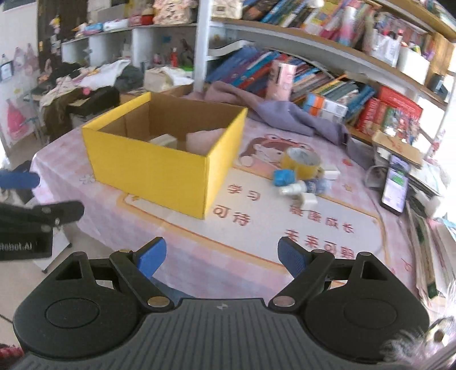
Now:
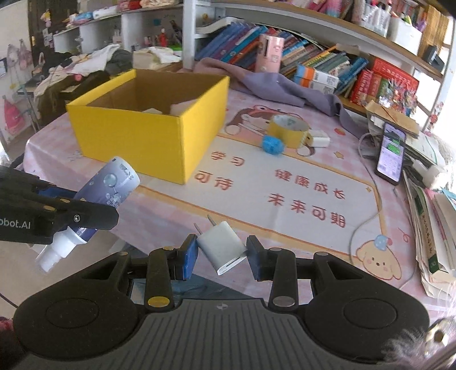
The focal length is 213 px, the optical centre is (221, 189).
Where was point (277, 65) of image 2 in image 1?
[288, 93]
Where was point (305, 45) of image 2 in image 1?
[315, 73]
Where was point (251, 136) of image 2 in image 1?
[265, 169]
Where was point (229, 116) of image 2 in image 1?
[242, 146]
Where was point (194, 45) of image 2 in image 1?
[205, 68]
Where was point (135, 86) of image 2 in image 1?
[149, 110]
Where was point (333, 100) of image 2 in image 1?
[341, 130]
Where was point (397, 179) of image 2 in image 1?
[400, 210]
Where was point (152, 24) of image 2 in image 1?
[162, 41]
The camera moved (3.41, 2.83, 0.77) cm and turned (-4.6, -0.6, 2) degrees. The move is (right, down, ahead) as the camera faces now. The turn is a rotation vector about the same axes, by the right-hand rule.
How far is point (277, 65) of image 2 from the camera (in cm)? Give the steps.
Same point in image 1: (288, 93)
Lens distortion: too large to triangulate
Estimated depth ≈ 61.0 cm
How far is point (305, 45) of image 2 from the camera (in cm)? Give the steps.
Same point in image 1: (315, 73)
Lens distortion: too large to triangulate
Estimated depth ≈ 58.0 cm
